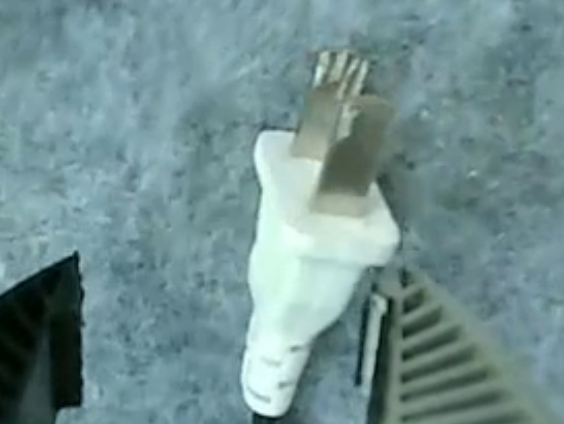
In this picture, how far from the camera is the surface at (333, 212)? 119 mm
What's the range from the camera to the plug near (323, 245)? 116 mm
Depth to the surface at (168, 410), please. 150 mm
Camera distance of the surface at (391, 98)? 129 mm
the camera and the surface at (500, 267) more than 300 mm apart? no
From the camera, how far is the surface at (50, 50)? 117 mm
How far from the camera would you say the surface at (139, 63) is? 120 mm
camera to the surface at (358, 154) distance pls 118 mm
